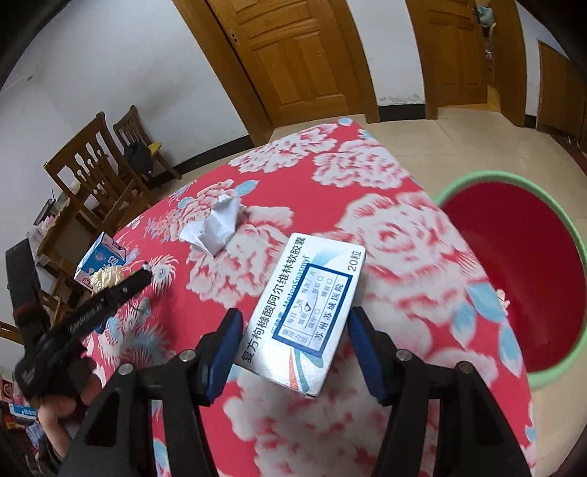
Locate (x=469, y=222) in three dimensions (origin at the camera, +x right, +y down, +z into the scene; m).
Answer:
(0.236, -0.044, 0.233)

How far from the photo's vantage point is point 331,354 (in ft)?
0.321

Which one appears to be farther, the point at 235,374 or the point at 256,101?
the point at 256,101

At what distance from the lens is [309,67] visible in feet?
4.033

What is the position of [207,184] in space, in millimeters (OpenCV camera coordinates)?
(-143, -117, 341)

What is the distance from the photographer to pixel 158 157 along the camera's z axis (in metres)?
1.650

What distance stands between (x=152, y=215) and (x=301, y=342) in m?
0.401

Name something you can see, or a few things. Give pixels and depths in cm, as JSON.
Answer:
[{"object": "red flowered table", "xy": [367, 183], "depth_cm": 21.3}]

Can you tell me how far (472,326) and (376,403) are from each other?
79 mm

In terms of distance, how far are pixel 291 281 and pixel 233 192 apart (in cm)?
21.1

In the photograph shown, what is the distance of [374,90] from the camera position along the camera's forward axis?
1.128 meters

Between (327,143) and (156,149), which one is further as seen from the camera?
(156,149)

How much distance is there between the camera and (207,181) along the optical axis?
349 mm

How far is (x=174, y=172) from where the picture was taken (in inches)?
72.91

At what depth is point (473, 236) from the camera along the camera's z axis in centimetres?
25.0

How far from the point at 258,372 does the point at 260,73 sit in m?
1.935

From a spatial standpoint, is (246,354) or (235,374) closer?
(246,354)

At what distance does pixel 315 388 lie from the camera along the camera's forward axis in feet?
0.296
